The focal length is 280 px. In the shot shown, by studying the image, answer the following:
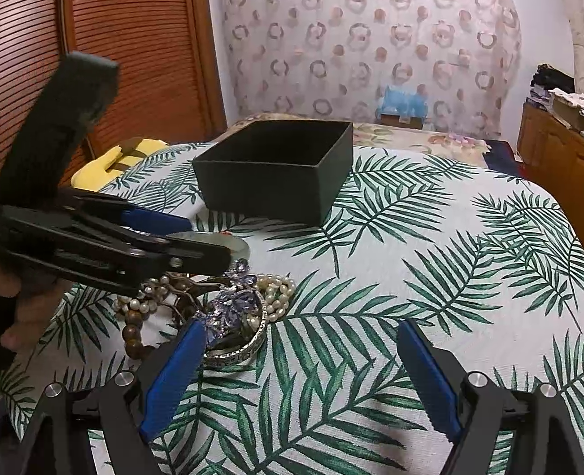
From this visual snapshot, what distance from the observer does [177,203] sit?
30.5 cm

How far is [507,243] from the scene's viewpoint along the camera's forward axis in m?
0.192

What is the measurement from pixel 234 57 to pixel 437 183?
2.305m

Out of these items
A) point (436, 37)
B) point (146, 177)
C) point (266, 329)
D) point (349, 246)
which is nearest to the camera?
point (266, 329)

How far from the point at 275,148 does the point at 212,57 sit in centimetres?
210.3

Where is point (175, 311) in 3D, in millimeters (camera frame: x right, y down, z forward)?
(-82, 51, 178)

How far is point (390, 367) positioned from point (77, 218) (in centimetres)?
17.9

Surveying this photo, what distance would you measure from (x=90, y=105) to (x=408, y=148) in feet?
3.911

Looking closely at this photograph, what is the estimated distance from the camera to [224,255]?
0.527 ft

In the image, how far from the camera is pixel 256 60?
192.1cm

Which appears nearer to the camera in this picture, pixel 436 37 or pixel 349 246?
pixel 349 246

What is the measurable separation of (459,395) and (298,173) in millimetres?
182

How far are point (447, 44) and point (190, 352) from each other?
2.211 m

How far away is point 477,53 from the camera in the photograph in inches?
50.63

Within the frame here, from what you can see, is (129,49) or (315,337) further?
(129,49)

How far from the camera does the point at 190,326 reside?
3.96 inches

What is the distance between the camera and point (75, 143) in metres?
0.112

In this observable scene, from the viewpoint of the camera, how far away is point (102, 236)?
0.102 meters

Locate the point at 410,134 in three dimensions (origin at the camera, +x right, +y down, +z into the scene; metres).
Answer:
(0.573, -0.508, 1.203)

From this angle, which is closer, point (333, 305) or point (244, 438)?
point (244, 438)

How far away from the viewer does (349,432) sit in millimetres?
109

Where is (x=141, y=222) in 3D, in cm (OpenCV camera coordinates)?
(-11.9, -1.3, 19.6)

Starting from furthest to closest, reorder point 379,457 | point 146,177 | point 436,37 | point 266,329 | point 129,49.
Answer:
point 436,37, point 129,49, point 146,177, point 266,329, point 379,457
